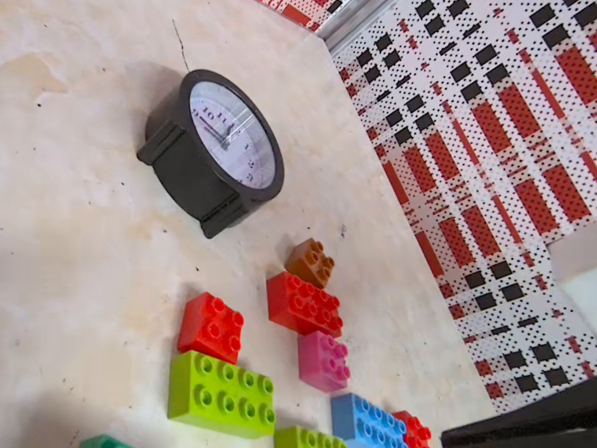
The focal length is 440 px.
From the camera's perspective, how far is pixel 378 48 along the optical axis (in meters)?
0.774

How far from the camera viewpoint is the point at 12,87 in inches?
8.95

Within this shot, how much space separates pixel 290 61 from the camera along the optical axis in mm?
584

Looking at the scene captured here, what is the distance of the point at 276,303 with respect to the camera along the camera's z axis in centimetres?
32.8

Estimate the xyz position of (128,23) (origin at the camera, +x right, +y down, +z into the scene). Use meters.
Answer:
(-0.139, -0.153, 0.345)

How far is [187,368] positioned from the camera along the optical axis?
0.744 ft

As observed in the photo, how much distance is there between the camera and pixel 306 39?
672 mm

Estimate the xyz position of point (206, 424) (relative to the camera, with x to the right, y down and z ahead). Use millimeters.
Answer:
(-50, 102, 229)

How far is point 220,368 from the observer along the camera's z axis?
0.239 m

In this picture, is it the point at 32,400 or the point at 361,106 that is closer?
the point at 32,400

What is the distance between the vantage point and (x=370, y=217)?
56.5 centimetres

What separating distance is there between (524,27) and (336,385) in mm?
549

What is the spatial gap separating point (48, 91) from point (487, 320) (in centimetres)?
63.5

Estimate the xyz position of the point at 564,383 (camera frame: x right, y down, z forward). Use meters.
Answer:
(0.324, 0.194, 0.651)

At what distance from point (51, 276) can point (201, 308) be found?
3.43 inches

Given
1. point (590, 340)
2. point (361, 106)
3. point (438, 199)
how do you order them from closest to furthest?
point (590, 340) → point (438, 199) → point (361, 106)

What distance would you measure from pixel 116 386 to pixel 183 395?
0.116 ft

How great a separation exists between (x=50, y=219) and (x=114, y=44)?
0.163 metres

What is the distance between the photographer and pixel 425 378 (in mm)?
493

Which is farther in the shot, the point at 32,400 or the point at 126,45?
the point at 126,45

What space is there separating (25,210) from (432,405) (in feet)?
1.388

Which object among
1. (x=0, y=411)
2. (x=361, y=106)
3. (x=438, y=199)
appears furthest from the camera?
(x=361, y=106)
